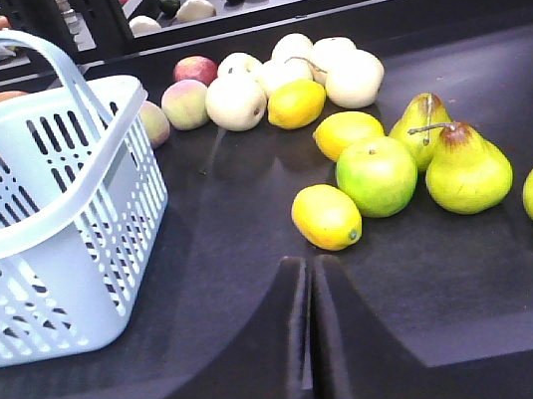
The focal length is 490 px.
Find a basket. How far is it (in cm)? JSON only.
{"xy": [79, 195], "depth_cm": 35.8}
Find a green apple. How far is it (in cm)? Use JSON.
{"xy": [378, 173], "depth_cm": 45.8}
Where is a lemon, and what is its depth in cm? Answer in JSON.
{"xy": [324, 213], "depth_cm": 44.9}
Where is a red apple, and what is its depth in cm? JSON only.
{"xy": [195, 67], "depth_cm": 80.2}
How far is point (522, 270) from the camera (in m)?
0.41
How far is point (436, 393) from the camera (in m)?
0.07
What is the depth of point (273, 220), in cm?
53.3
